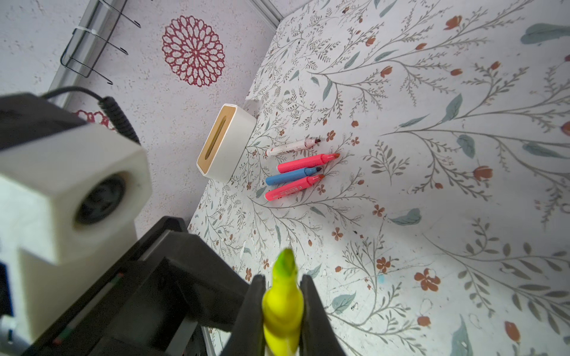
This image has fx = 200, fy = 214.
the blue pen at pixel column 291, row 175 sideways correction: 2 cm right
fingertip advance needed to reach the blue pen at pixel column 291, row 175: 22 cm
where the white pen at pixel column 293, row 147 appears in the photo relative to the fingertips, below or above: Above
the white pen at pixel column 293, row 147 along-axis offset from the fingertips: 26 cm
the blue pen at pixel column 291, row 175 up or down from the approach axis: Down
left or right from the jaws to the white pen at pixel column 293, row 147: Right
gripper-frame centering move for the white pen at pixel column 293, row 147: 2 cm right; 3 cm down
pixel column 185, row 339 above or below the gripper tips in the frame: Below
